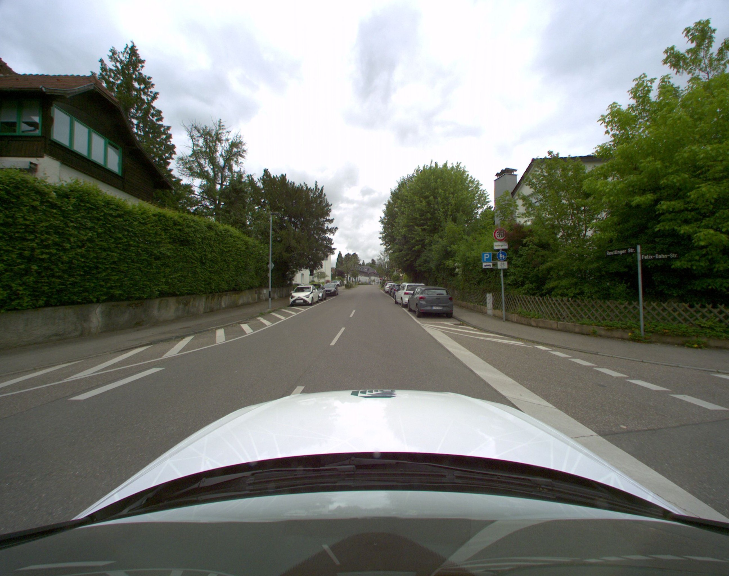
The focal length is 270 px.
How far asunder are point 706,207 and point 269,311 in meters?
17.2

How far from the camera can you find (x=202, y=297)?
1424 centimetres

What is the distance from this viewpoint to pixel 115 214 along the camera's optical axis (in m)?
9.21

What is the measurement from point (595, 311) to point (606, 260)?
1904 mm

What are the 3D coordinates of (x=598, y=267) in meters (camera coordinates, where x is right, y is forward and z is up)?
(8.48, 10.09, 0.68)

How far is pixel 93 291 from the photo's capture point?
8.75 meters

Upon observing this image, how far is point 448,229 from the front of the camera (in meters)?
19.7

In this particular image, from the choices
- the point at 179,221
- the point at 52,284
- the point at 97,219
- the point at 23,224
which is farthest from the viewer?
the point at 179,221

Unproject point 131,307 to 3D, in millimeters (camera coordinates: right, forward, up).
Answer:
(-8811, 10096, -787)

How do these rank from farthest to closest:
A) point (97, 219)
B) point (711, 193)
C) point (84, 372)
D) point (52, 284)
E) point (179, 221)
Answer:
point (179, 221), point (97, 219), point (52, 284), point (711, 193), point (84, 372)

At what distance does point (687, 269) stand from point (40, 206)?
17915 mm

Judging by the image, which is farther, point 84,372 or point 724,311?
point 724,311

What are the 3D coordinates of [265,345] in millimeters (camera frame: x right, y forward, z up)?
(-2812, 7371, -1582)

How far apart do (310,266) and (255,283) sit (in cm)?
688

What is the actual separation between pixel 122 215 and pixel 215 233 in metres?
4.81

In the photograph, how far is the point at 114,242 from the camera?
9.12 m

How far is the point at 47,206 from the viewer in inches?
301

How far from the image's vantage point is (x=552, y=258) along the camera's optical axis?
34.1ft

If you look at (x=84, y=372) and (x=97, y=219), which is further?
(x=97, y=219)

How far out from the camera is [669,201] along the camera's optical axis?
24.7 ft

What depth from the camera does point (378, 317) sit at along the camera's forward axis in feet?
42.2

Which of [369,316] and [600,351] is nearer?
[600,351]

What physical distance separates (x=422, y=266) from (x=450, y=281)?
7169 millimetres
